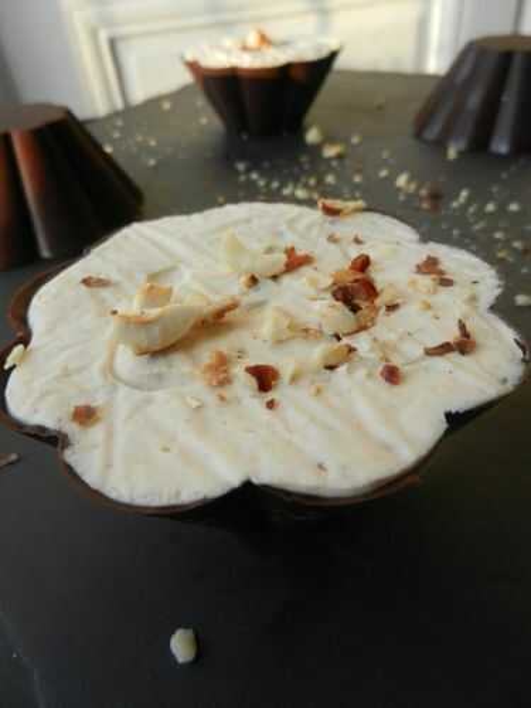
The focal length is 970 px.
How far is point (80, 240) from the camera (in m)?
0.398
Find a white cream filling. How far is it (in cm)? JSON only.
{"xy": [261, 55], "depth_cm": 45.4}
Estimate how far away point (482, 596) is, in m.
0.268
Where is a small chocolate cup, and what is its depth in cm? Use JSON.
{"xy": [264, 94], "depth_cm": 45.7}
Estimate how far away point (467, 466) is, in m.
0.296
